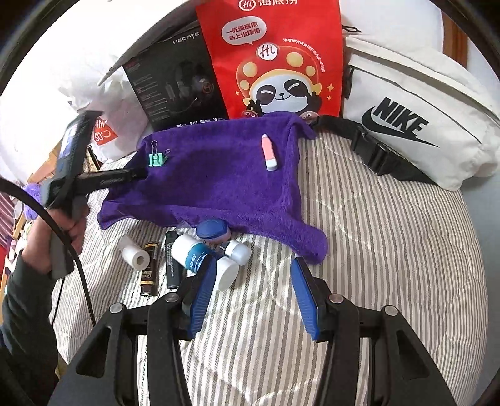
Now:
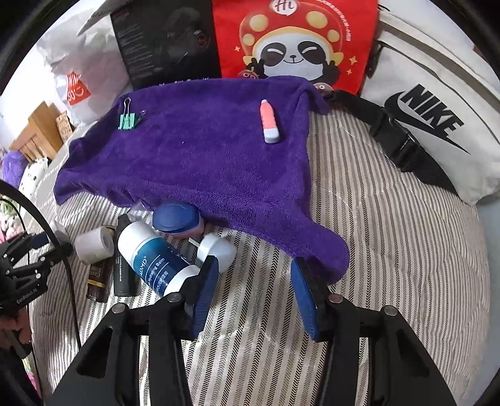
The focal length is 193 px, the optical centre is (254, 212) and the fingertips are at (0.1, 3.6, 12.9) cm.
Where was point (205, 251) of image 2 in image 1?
[229, 252]
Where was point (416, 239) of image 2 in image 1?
[390, 227]
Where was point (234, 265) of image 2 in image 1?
[252, 258]
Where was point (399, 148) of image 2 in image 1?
[372, 157]
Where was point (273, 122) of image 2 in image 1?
[272, 154]
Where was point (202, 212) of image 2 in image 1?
[229, 224]
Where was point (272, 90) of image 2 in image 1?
[268, 126]
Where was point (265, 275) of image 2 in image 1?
[273, 261]
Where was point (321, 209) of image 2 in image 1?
[310, 214]
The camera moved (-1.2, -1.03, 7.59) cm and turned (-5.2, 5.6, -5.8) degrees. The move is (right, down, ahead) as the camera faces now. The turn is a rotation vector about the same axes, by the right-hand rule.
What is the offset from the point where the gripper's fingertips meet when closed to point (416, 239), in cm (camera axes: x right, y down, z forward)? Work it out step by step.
Same point in image 1: (390, 227)
Lens distortion: too large to triangulate
Depth ≈ 14.2 cm
Right of the camera ≈ 16.4 cm
Down from the camera ≈ 2.7 cm
Offset = (right, down, depth) − fingertips = (16.4, 2.7, 14.2) − (0.1, 3.6, 12.9) = (16.3, -0.9, 1.3) cm
Between the fingers? no
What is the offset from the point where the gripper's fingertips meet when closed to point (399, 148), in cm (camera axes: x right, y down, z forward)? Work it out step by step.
Same point in image 1: (372, 157)
Lens distortion: too large to triangulate
Depth ≈ 17.5 cm
Right of the camera ≈ 17.6 cm
Down from the camera ≈ -7.8 cm
Offset = (right, down, depth) − fingertips = (17.6, -7.8, 17.5) − (0.1, 3.6, 12.9) = (17.5, -11.4, 4.6) cm
Between the fingers? no
